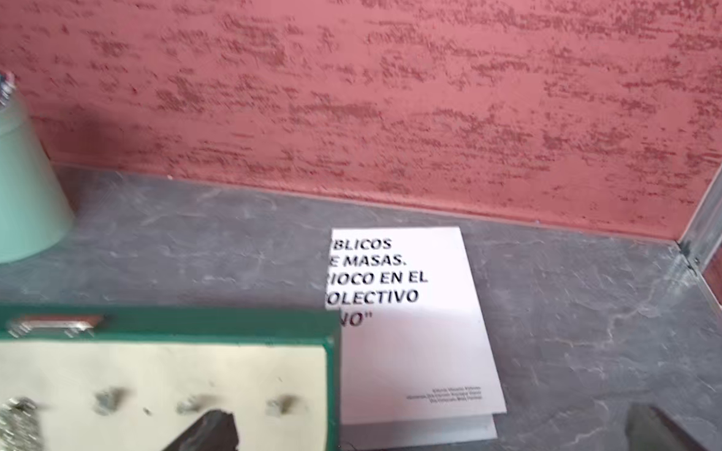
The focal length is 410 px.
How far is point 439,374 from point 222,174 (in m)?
0.463

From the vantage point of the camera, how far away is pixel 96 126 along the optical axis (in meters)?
0.665

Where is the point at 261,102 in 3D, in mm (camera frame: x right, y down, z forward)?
(-131, -159, 586)

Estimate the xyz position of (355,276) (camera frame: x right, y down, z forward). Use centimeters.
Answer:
(-0.2, 4.9, 45.1)

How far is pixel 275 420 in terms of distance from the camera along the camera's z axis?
213mm

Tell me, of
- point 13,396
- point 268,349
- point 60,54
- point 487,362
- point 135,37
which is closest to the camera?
point 268,349

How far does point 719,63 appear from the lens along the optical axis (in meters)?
0.427

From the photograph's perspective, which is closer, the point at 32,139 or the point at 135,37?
the point at 32,139

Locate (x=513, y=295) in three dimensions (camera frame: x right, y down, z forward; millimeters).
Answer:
(186, 78, 482)

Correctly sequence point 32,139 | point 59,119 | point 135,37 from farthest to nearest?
point 59,119
point 135,37
point 32,139

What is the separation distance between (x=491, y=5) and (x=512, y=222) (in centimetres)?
29.0

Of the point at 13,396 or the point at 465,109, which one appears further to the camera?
the point at 465,109

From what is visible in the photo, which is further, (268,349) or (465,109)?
(465,109)

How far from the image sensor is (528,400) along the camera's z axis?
15.21 inches

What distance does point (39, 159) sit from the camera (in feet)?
1.715

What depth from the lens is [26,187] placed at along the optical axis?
511 millimetres

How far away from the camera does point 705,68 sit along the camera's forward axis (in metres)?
0.434

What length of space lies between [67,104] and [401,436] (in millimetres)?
627

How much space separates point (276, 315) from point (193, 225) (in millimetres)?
409

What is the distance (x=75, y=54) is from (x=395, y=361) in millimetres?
568

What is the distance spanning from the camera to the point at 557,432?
363 millimetres

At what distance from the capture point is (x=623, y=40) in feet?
1.433

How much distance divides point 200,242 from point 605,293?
0.509 metres
